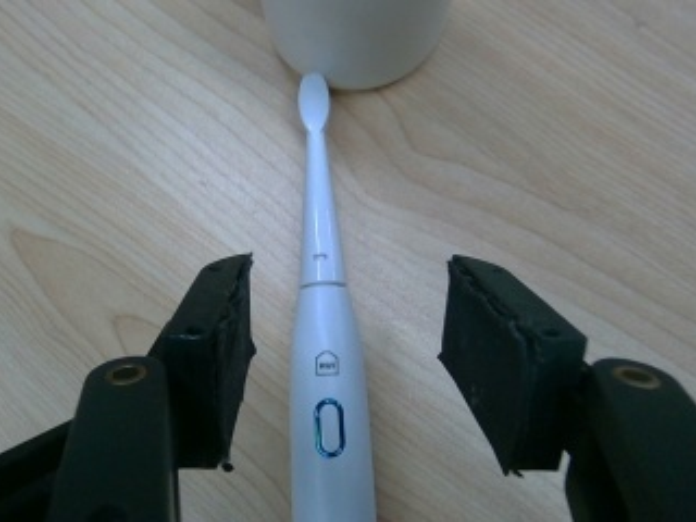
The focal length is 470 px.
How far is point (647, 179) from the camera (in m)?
0.170
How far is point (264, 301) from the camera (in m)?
0.170
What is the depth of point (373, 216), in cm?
17.4
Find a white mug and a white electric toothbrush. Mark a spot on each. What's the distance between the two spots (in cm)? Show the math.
White mug: at (359, 38), depth ≈ 15.5 cm
White electric toothbrush: at (322, 327), depth ≈ 14.4 cm
Difference in the image plane ≈ 9.4 cm
Depth difference = 15.5 - 14.4 = 1.1 cm
Straight-line distance = √(difference in the image plane² + depth difference²) = √(9.4² + 1.1²) = 9.5 cm
